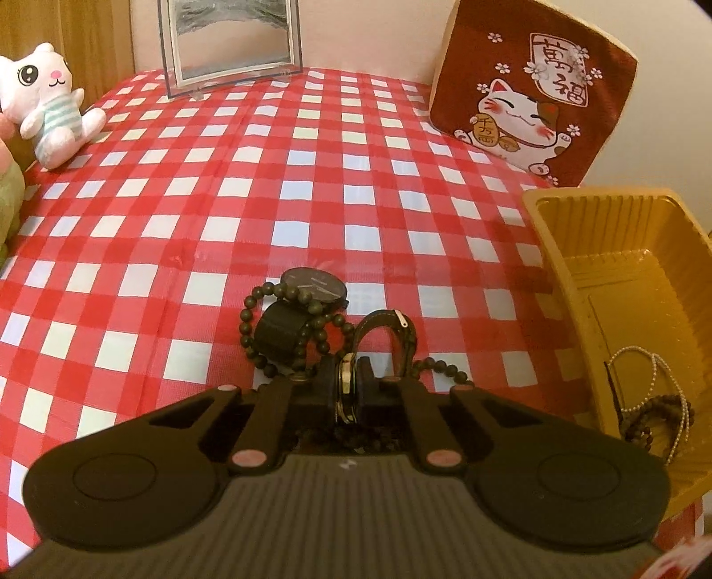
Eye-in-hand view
Depth reading at pixel column 456, row 185? Don't use digits.
Thirty-two centimetres.
How distant is pixel column 501, row 47 from pixel column 229, row 35? Don't use digits.
Thirty-six centimetres.
between pixel column 250, row 169 and pixel column 229, row 35 which is further from camera
Pixel column 229, row 35.
Assess if pixel column 377, row 212 is at a larger distance from the camera than pixel column 503, row 448. (Y/N)
Y.
does the camera sit more than 10 centimetres from pixel column 501, row 47
(Y/N)
Y.
Where along the depth axis is pixel column 605, row 222, counting from the camera? Don't use digits.
Twenty-four centimetres.
Work out how far pixel column 377, row 212 is from pixel column 456, row 185. Don't use digits.
Eleven centimetres.
Find the distance between pixel column 503, row 448 and pixel column 250, row 169. Don't use digits.
Twenty-nine centimetres.
